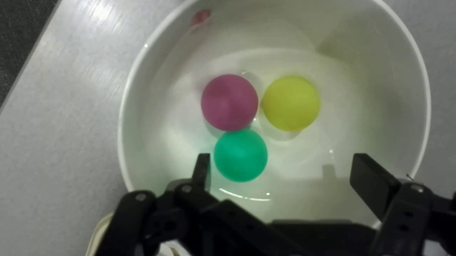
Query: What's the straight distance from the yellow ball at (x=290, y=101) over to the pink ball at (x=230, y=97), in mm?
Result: 42 millimetres.
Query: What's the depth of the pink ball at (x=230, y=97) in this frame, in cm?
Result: 16.9 centimetres.
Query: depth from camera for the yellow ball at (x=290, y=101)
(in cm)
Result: 17.9 centimetres.
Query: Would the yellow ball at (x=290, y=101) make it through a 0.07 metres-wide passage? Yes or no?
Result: Yes.
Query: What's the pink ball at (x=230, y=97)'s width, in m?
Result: 0.038 metres.
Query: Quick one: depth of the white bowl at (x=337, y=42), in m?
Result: 0.170 metres.
